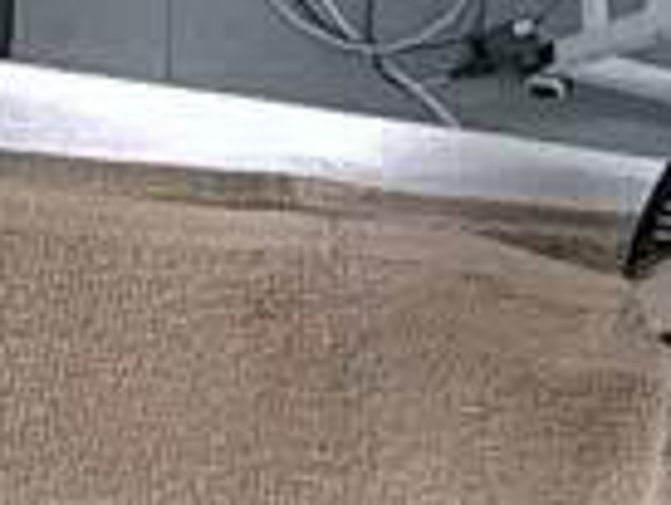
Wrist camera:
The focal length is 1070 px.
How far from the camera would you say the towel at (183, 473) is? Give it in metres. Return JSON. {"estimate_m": 0.245}
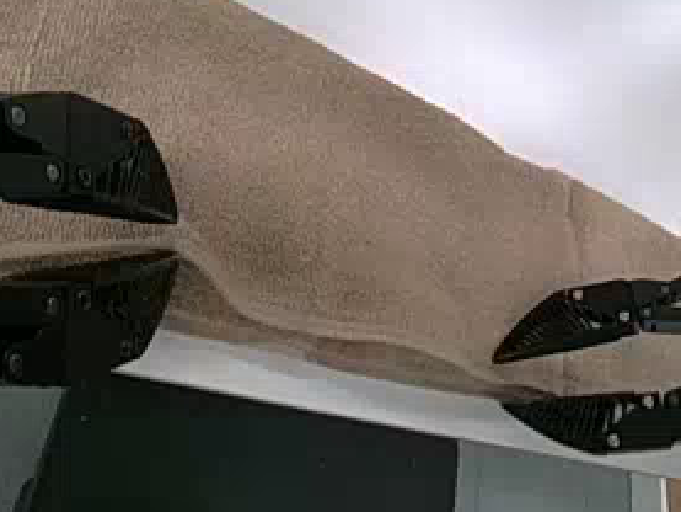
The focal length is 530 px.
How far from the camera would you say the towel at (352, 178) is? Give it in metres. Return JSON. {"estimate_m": 0.286}
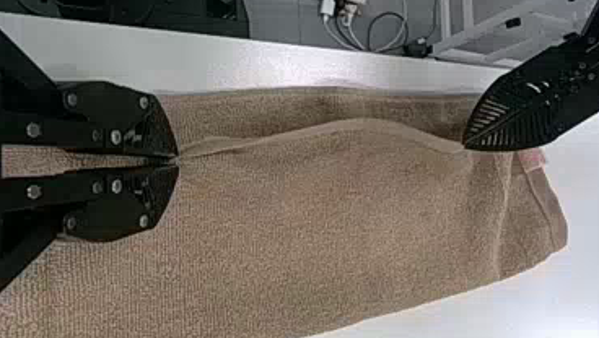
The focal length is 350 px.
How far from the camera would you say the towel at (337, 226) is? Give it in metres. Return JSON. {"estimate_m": 0.264}
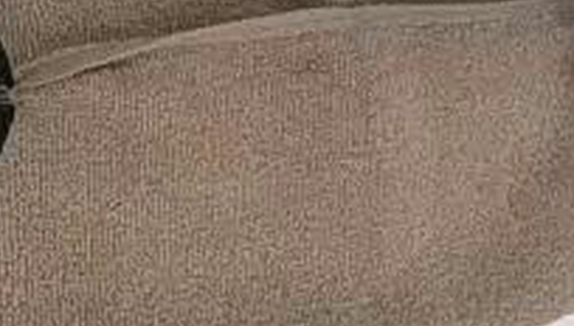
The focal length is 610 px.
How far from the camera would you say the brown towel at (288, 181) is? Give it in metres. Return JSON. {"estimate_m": 0.248}
